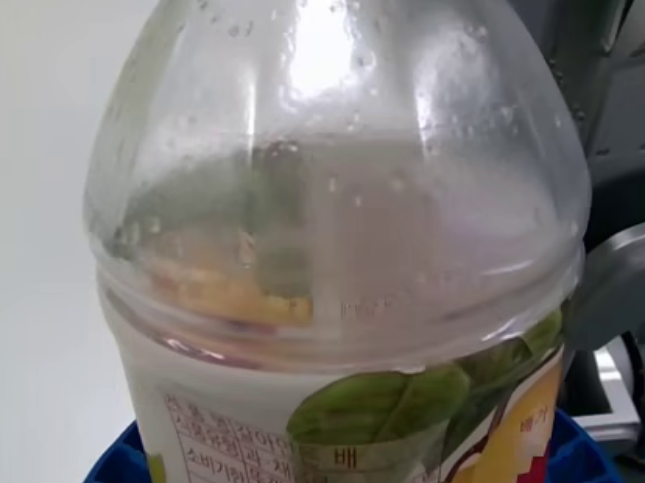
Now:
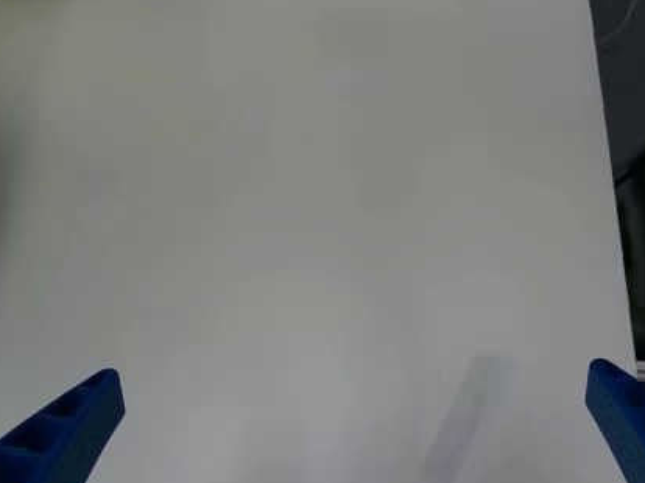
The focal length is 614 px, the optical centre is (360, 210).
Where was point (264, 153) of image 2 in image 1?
out of view
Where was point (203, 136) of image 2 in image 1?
out of view
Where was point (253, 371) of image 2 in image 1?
out of view
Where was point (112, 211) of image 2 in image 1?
out of view
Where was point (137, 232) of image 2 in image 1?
out of view
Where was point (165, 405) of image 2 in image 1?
out of view
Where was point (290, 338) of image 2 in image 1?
out of view
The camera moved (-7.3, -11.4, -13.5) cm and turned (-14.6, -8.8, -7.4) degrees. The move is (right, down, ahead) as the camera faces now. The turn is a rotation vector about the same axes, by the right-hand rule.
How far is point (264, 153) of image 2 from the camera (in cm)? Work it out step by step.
Same point in image 1: out of view, so can't triangulate
Depth ≈ 43.4 cm
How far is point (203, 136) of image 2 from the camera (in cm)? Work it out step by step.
Same point in image 1: out of view, so can't triangulate
Depth ≈ 44.0 cm
